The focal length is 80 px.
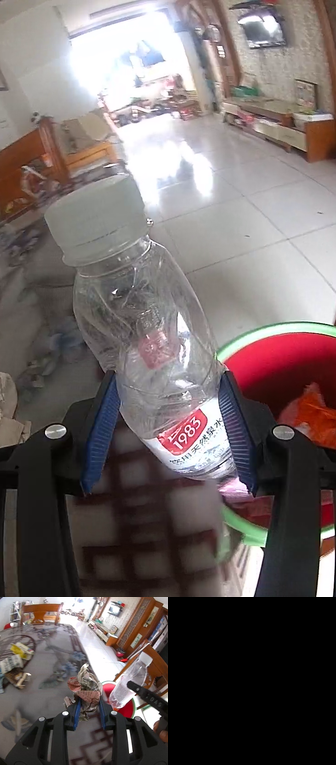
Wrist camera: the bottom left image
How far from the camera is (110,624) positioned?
243.7cm

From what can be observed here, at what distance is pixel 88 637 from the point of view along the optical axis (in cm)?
234.1

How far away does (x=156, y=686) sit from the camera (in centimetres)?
190.5

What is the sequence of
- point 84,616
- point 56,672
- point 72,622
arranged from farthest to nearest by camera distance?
1. point 84,616
2. point 72,622
3. point 56,672

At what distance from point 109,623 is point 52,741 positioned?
3540 millimetres

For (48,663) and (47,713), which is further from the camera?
(48,663)

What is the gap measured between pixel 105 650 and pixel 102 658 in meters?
0.47

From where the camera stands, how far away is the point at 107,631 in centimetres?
226.8

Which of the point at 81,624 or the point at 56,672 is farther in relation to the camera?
the point at 81,624

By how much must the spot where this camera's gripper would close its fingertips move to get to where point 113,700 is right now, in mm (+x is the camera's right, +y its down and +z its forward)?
(74, 25, 77)

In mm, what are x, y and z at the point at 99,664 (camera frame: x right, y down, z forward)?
(315, -333, 1606)

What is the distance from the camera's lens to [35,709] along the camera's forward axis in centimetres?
16.3

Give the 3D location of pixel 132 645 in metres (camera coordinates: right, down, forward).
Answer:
(1.365, -0.985, 1.778)

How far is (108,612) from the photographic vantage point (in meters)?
2.33

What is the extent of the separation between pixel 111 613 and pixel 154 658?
10.474 ft

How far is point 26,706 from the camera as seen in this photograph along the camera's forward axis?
0.16m

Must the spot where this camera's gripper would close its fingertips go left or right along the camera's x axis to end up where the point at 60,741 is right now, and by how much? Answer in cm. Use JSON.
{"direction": "left", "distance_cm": 2.8}

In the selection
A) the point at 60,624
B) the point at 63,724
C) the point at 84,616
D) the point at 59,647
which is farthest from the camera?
the point at 84,616

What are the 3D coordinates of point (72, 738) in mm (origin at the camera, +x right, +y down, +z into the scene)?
(-31, 134, 148)

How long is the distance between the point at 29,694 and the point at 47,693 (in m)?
0.06

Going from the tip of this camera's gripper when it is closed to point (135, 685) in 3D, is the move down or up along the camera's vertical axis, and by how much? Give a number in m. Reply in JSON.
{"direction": "up", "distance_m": 0.020}

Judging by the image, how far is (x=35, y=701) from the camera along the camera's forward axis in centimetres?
17.5

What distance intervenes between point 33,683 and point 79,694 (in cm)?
17.3

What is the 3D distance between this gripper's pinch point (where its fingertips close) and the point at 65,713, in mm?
63

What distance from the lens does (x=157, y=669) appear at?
1.259 feet

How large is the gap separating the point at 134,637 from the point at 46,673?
7.965 ft

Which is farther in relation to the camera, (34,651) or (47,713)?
(34,651)
